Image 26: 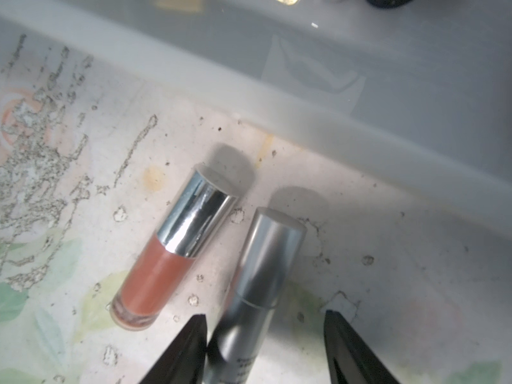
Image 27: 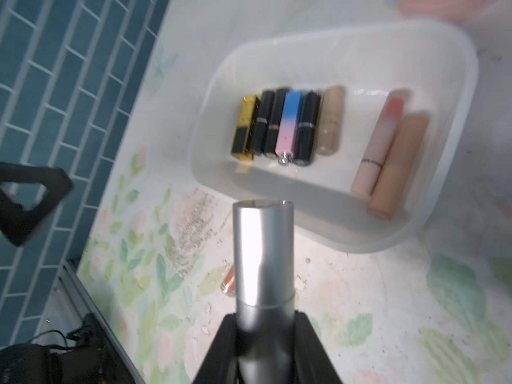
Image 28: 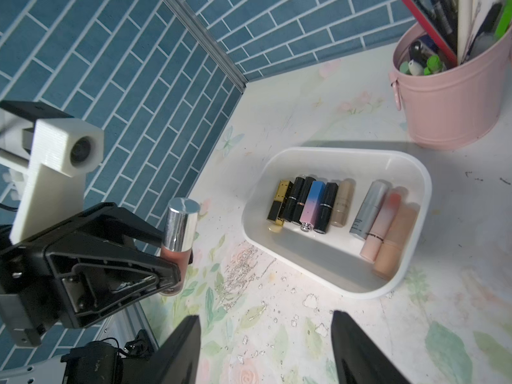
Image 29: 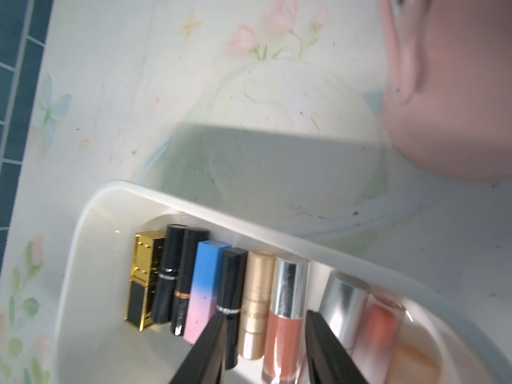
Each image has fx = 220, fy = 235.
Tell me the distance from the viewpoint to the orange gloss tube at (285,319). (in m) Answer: 0.132m
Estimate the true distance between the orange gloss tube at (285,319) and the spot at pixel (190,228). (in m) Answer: 0.098m
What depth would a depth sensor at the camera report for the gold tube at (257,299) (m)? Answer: 0.142m
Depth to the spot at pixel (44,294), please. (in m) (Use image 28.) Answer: 0.139m
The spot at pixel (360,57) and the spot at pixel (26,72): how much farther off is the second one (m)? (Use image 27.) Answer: 0.243m
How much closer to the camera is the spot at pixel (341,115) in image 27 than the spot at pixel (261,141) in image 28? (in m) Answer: 0.313m
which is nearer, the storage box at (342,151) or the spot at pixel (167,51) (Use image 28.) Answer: the storage box at (342,151)
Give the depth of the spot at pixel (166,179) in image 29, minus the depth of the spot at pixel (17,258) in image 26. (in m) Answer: 0.089m
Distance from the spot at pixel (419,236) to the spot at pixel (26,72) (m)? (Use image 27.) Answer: 0.702m
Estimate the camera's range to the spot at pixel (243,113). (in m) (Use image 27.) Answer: 0.294m
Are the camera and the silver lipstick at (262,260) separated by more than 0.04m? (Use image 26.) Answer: yes
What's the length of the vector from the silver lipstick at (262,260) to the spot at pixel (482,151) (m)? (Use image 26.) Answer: 0.098m
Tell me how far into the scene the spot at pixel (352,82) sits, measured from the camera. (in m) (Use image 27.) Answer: 0.234m
